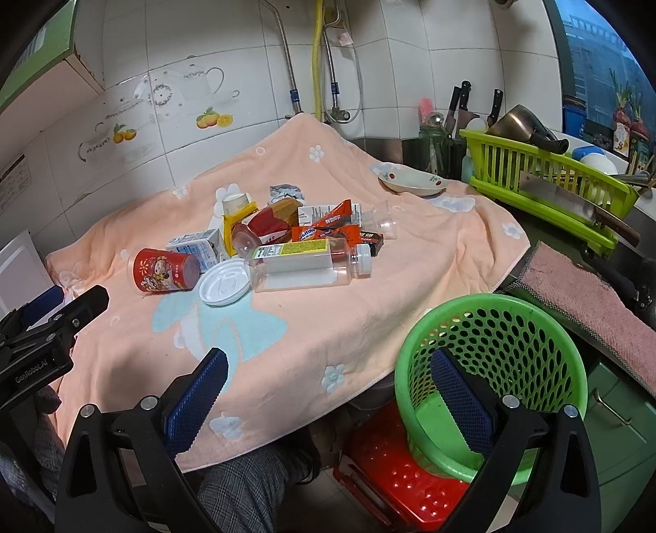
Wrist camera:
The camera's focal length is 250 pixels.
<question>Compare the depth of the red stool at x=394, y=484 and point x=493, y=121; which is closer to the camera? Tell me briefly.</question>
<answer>The red stool at x=394, y=484, it seems.</answer>
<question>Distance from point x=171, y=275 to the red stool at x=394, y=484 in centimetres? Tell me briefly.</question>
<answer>52.3 cm or so.</answer>
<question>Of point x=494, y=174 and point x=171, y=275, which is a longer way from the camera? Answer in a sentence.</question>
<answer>Point x=494, y=174 is more distant.</answer>
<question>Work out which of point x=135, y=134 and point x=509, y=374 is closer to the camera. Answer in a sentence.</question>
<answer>Point x=509, y=374 is closer.</answer>
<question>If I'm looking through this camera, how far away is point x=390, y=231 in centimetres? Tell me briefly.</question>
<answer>Depth: 42.4 cm.</answer>
